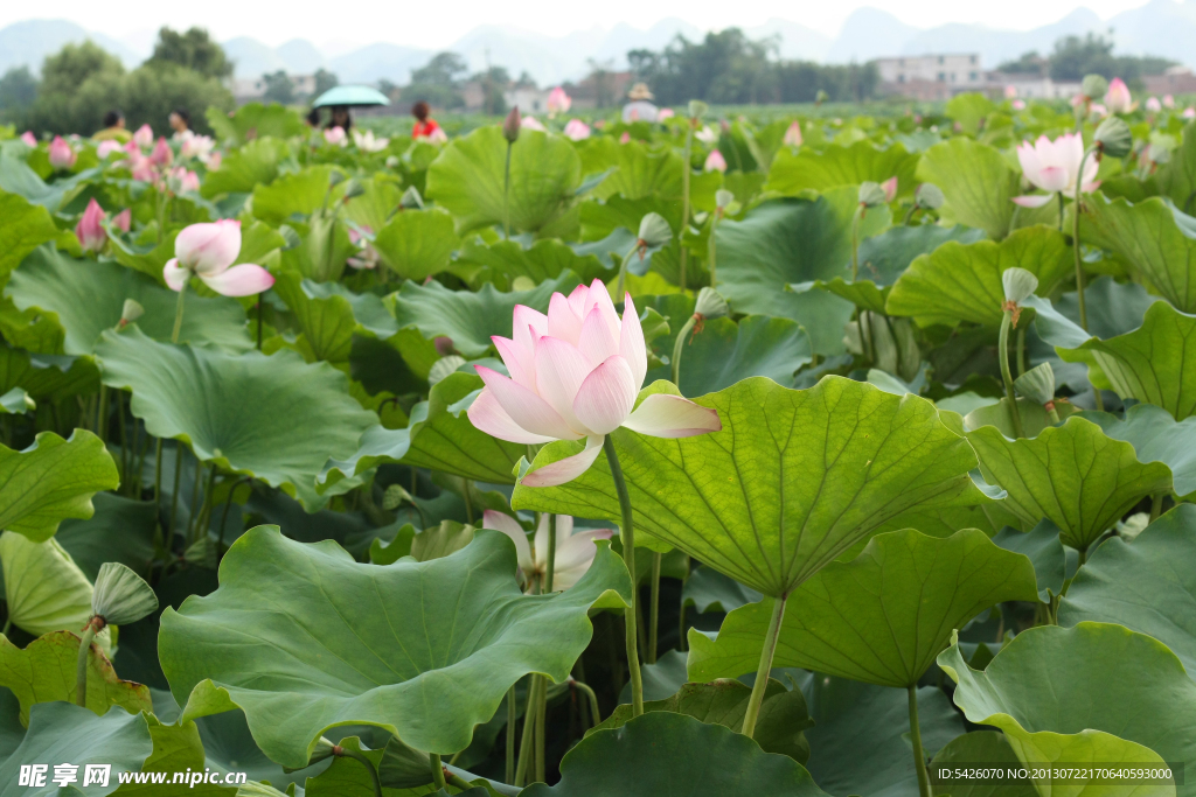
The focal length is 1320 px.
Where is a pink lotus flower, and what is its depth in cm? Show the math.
Pixel: (577, 383)
Edges: (479, 372), (715, 411)
Size in pixels = √((715 − 479)² + (411 − 372)²) = 239 px
Physical size ≈ 21.8 cm
Distance from the camera = focal length × physical size / size in pixels = 1320 × 21.8 / 239 = 120.4 cm
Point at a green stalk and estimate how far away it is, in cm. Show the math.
Pixel: (631, 568)
Edges: (609, 435), (640, 712)
Size in pixels = √((640 − 609)² + (712 − 435)²) = 279 px
Physical size ≈ 26.6 cm
Distance from the camera = focal length × physical size / size in pixels = 1320 × 26.6 / 279 = 125.8 cm
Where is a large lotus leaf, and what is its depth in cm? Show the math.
Pixel: (369, 638)
Edges: (161, 656), (628, 602)
Size in pixels = √((628 − 161)² + (656 − 602)²) = 470 px
Physical size ≈ 45.7 cm
Distance from the camera = focal length × physical size / size in pixels = 1320 × 45.7 / 470 = 128.3 cm
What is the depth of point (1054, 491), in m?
1.51
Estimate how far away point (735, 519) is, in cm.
130.8
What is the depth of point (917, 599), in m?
1.37
